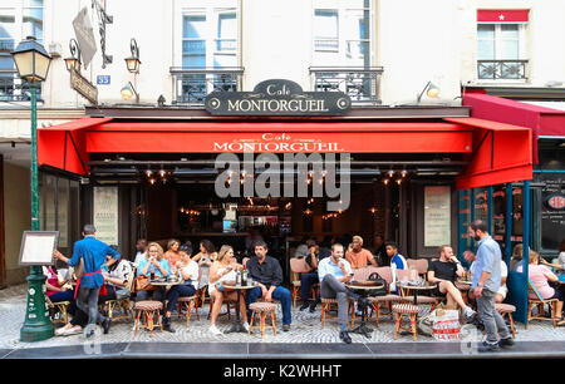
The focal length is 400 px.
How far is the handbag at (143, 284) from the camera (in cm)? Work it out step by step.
Opposite edges: (134, 287), (155, 287)
Real span: about 35.5 cm
Span in the image = 155 - 134 = 21 px
Distance = focal length * real span / span in the image = 400 * 35.5 / 21 = 676.2 cm
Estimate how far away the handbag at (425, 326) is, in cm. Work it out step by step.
Opposite edges: (429, 312), (427, 336)
Real span: about 38.3 cm
Span in the image = sqrt((429 - 427)^2 + (336 - 312)^2) = 24 px
Distance = focal length * real span / span in the image = 400 * 38.3 / 24 = 638.3 cm
